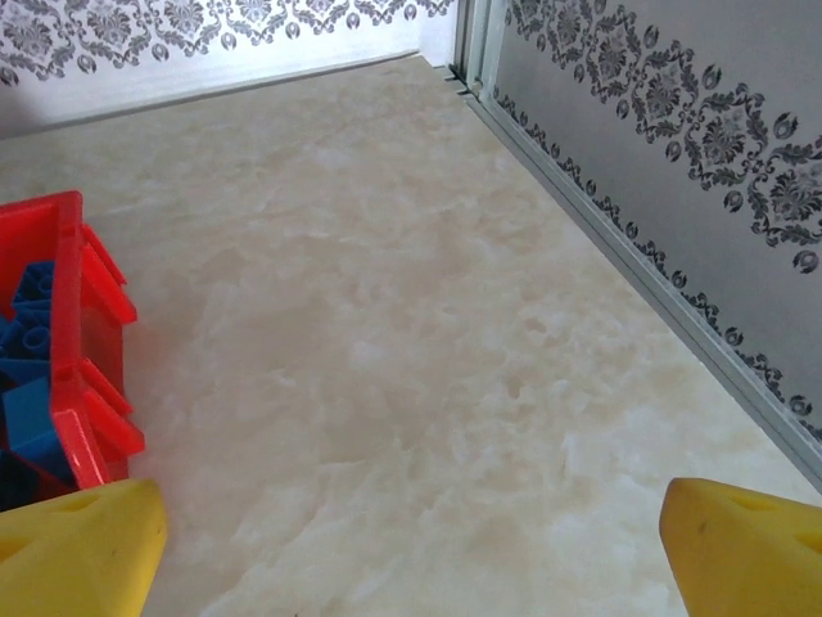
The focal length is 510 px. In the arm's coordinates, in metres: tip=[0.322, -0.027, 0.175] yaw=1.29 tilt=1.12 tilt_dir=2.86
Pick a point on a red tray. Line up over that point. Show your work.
Red tray: at (41, 230)
Going straight down, the gripper lands: below the image
Offset right in the image: about -0.201 m
Offset up in the image: about 0.176 m
Image right, in the arm's axes = (cos(yaw), sin(yaw)) = (cos(1.29), sin(1.29)) = (0.277, 0.961)
Image up, in the arm's axes = (-sin(yaw), cos(yaw)) = (-0.961, 0.277)
Move = offset right * image right + offset up * image up = -0.201 * (0.277, 0.961) + 0.176 * (-0.961, 0.277) = (-0.225, -0.144) m
New position = tip + move = (0.322, -0.027) + (-0.225, -0.144) = (0.097, -0.171) m
Length of the move = sqrt((-0.225)^2 + (-0.144)^2) = 0.267 m
Lined up to begin with (within 0.02 m)? 0.267 >= 0.02, so no
